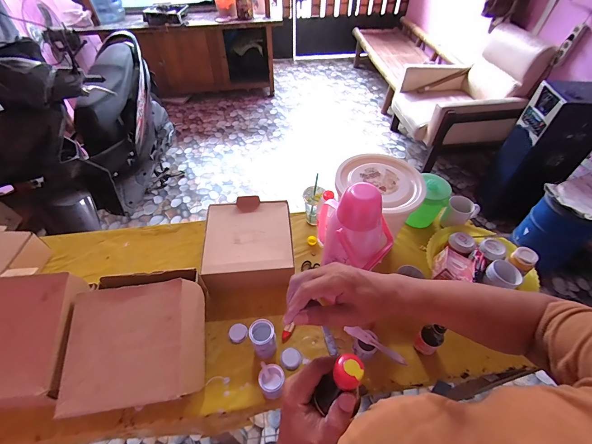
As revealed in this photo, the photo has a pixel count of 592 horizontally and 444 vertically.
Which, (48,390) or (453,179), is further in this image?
(453,179)

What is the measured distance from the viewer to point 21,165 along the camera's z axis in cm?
116.2

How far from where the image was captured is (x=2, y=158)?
1.12 meters

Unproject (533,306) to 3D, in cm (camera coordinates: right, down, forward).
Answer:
(30.4, 10.8, 37.2)

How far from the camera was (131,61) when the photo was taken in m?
1.83

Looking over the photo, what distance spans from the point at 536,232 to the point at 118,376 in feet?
6.44

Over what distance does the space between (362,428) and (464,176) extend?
223.2 cm

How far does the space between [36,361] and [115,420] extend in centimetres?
21.2

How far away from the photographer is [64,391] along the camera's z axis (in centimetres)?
59.3

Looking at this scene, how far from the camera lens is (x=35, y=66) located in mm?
1161

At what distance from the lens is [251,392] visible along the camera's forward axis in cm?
68.3

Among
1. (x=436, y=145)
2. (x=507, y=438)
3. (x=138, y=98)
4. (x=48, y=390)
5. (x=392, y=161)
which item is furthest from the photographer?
(x=436, y=145)

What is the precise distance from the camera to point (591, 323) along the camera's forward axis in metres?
0.32

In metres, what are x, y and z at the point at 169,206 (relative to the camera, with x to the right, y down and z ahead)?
(-0.914, -0.109, 2.093)

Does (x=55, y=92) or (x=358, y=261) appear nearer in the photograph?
(x=358, y=261)

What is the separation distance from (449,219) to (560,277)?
1.28m

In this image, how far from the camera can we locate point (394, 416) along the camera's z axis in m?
0.40

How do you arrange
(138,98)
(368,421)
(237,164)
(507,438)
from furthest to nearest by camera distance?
1. (237,164)
2. (138,98)
3. (368,421)
4. (507,438)

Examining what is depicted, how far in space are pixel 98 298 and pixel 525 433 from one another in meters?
0.78

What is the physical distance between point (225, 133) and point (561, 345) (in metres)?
2.83

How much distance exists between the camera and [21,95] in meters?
1.08

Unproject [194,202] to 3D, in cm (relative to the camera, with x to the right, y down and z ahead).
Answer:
(-73.9, -14.1, 212.4)

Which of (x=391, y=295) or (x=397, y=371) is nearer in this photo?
(x=391, y=295)
